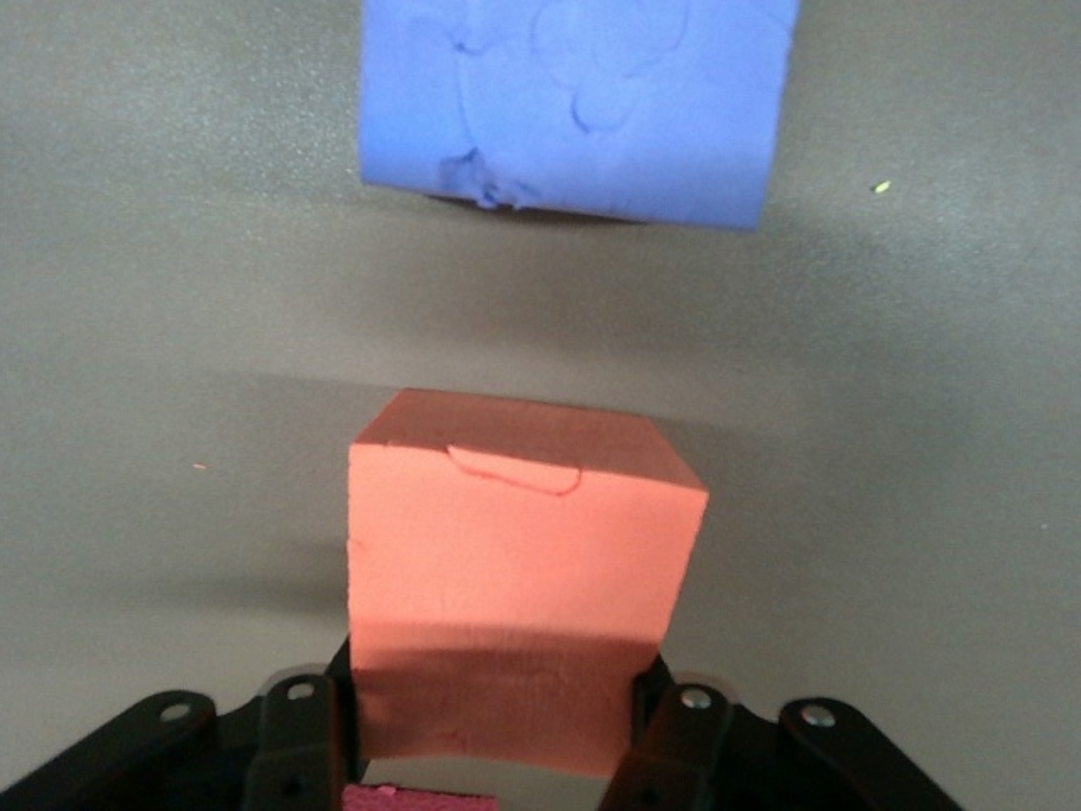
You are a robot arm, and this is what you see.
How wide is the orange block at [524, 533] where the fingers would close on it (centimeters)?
6.0 cm
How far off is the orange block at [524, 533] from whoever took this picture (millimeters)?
116 mm
